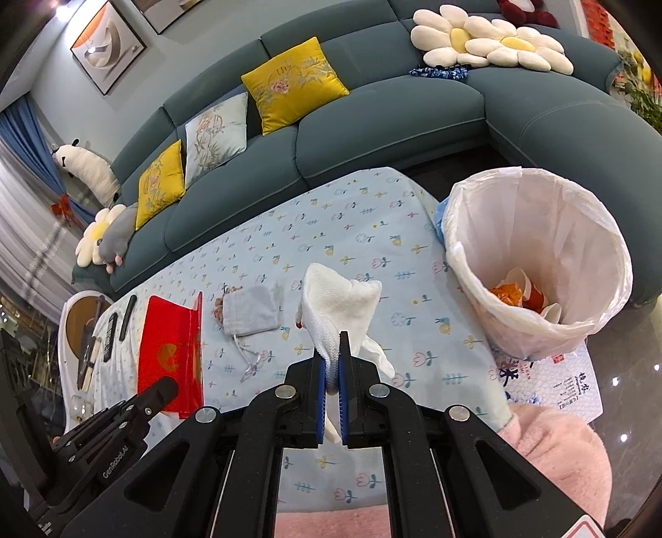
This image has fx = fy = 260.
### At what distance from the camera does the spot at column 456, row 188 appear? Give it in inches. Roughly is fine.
11

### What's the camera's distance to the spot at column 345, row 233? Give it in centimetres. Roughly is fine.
38

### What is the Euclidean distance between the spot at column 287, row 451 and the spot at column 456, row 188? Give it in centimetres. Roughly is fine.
37

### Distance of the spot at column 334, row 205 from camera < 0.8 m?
yes

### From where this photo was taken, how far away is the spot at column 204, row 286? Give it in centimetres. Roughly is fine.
47

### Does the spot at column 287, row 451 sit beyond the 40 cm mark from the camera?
no

